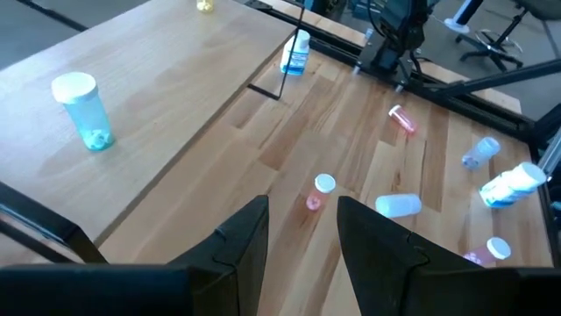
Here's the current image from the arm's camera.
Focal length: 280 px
Prompt: Where does the white cap near (73, 86) sit laterally compared with the fingertips?
(A) right by 15.5 cm (B) left by 15.5 cm
Response: (B) left by 15.5 cm

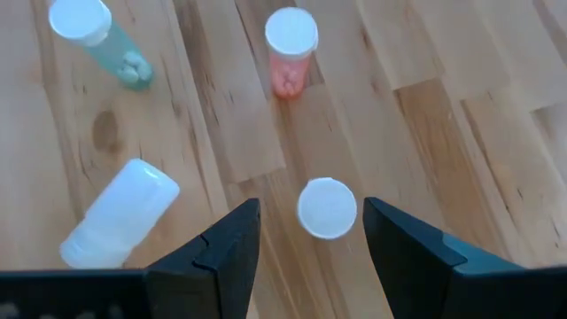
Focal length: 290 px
Prompt: Where does the orange bottle near (292, 34) sit laterally compared with the fingertips?
Response: Left by 0.9 cm

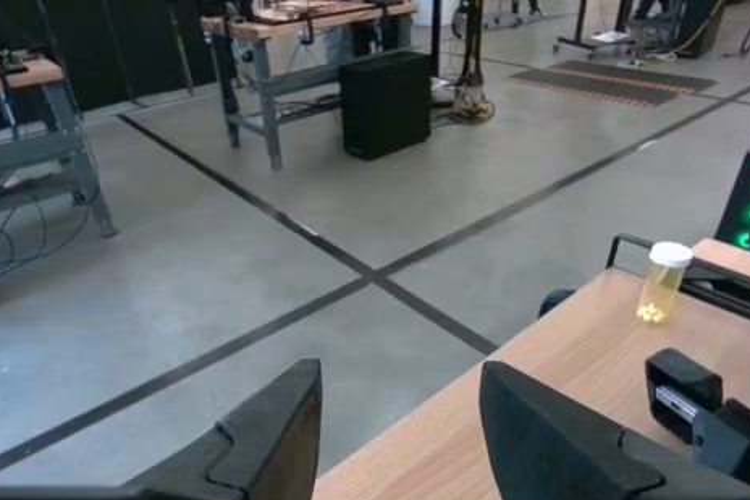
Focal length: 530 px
Prompt: Where does the white cap near (669, 253) sit laterally compared with the fingertips?
(A) left by 21.5 cm (B) right by 21.5 cm
Response: (B) right by 21.5 cm

